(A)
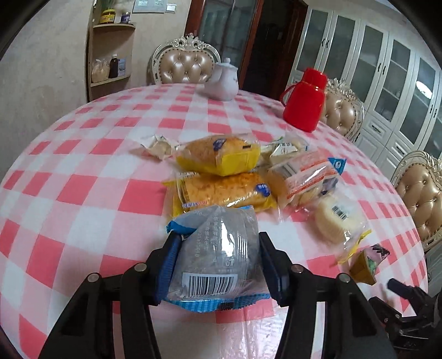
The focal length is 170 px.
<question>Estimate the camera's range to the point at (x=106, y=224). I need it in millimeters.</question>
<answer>140 mm</answer>
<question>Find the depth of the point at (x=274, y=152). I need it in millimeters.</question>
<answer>203 mm</answer>
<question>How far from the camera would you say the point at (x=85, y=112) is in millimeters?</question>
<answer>261 mm</answer>
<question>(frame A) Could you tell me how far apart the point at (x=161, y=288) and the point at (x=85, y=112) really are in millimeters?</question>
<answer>394 mm</answer>
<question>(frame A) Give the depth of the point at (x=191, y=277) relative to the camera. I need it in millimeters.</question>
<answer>84 mm</answer>
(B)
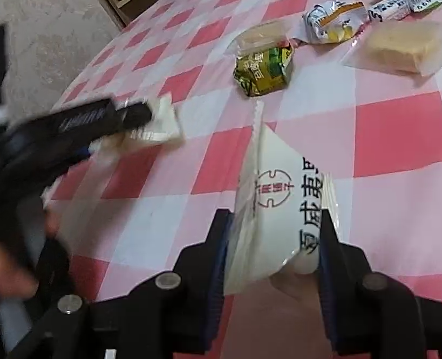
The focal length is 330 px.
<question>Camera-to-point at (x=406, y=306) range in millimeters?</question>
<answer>64 mm</answer>
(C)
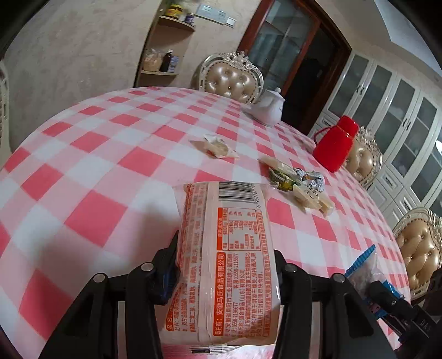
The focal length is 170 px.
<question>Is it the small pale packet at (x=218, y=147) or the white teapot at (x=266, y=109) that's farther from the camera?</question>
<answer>the white teapot</answer>
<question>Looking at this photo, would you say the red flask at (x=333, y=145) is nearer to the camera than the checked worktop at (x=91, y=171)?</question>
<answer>no</answer>
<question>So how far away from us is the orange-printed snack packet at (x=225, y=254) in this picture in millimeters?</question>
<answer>79 mm</answer>
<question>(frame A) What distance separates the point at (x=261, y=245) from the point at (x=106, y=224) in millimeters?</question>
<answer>144 mm</answer>
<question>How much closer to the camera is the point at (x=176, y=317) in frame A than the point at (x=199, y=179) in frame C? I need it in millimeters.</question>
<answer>135 mm</answer>
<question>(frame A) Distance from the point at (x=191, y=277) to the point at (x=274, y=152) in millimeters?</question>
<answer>176 mm</answer>
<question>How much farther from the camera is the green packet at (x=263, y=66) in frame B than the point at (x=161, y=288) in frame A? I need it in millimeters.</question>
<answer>167 mm</answer>
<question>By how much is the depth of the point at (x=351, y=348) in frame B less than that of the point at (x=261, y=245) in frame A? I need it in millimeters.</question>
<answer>34 mm</answer>
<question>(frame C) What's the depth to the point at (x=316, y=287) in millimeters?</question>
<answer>61 mm</answer>
